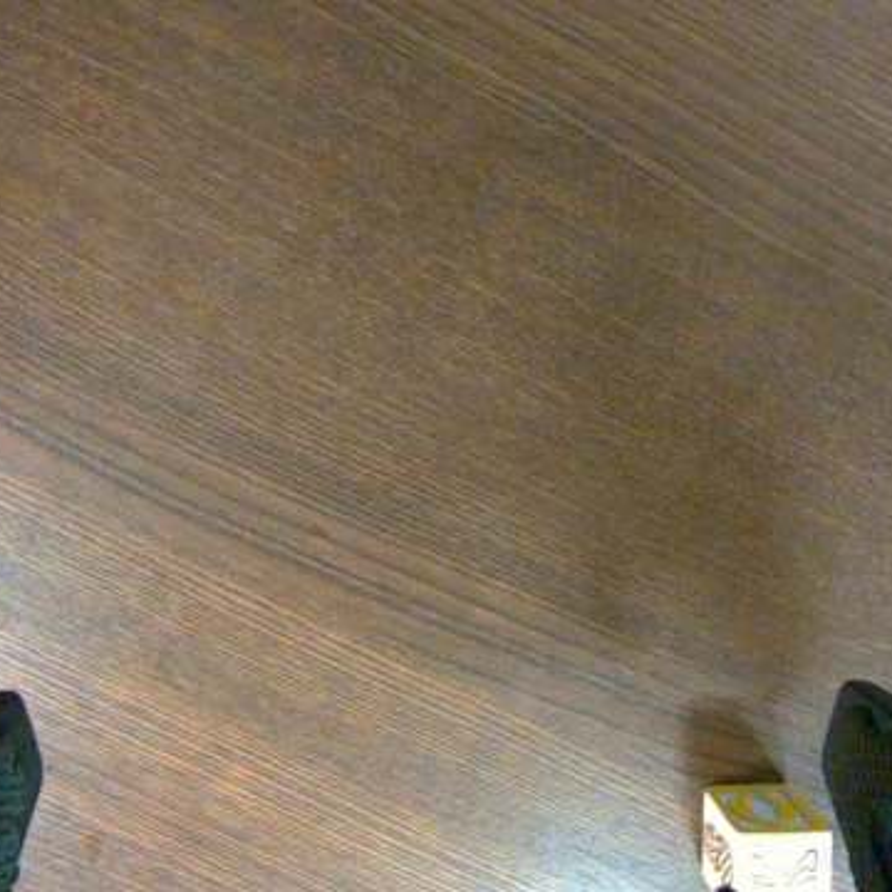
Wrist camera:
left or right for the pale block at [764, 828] Right, judging by the image.
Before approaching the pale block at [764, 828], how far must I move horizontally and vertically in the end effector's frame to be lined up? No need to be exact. Move the gripper 0.10 metres right and 0.14 metres down.
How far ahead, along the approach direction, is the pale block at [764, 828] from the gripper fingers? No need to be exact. Roughly 0.10 metres ahead of the tips.
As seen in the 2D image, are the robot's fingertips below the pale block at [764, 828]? No.
